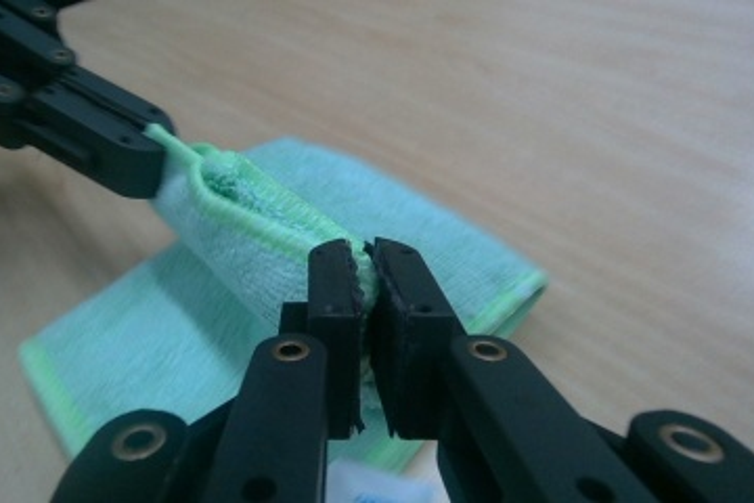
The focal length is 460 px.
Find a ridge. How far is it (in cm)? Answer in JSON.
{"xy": [246, 210], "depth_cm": 11.1}
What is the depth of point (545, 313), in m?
0.16
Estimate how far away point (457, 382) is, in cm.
6.7
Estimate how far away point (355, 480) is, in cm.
10.1
